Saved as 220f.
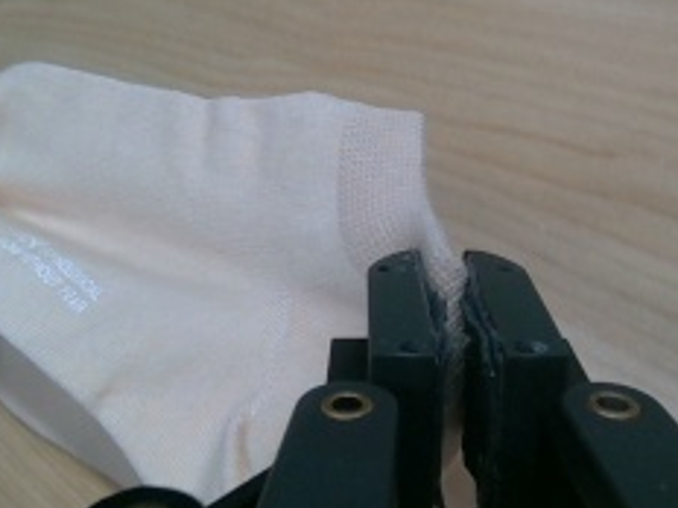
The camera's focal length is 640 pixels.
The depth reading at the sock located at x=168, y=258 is 16.3 centimetres.
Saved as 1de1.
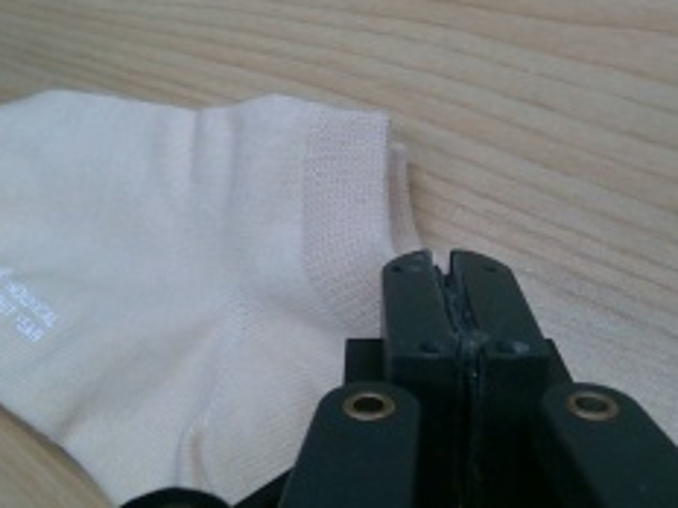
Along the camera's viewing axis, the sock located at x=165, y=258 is 13.5 centimetres out.
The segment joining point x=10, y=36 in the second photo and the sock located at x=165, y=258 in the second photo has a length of 17.1 centimetres.
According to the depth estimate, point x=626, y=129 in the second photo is 12.9 centimetres from the camera.
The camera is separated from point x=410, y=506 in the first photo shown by 7.5 centimetres.
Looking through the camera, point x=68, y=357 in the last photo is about 12.8 centimetres away.
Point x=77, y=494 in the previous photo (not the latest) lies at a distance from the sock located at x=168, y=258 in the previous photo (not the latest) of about 7.4 centimetres.
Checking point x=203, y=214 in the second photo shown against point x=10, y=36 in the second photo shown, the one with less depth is point x=203, y=214 in the second photo shown.
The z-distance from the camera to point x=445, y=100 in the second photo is 15.2 centimetres.
